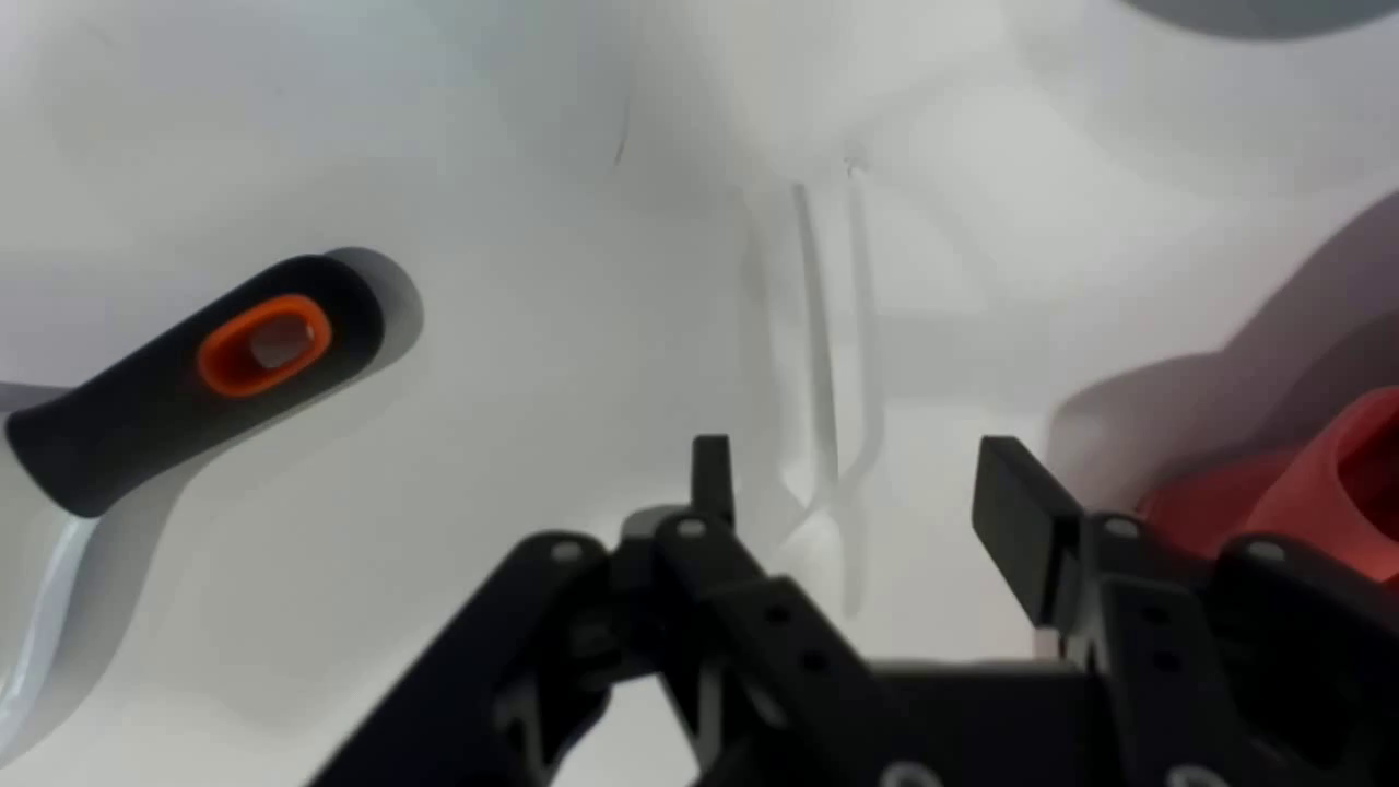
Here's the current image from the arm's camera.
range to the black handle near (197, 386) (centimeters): 22.3
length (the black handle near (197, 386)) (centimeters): 10.5
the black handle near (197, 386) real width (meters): 0.034
